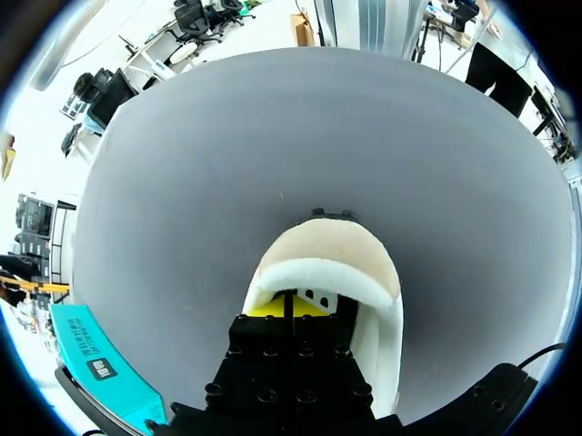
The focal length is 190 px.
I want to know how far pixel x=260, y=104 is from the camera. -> approximately 21.9 cm
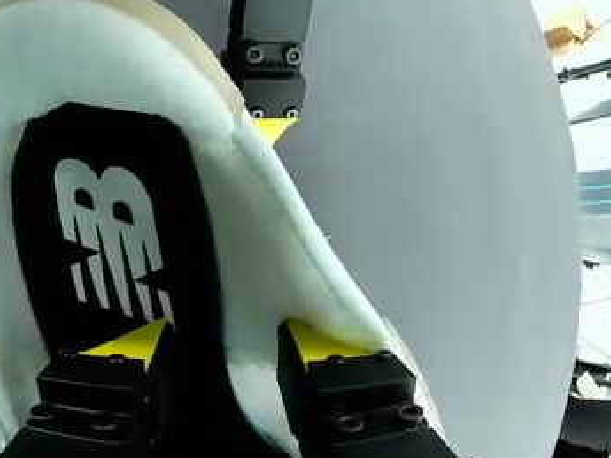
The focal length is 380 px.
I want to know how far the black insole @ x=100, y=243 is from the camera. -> approximately 10.5 cm
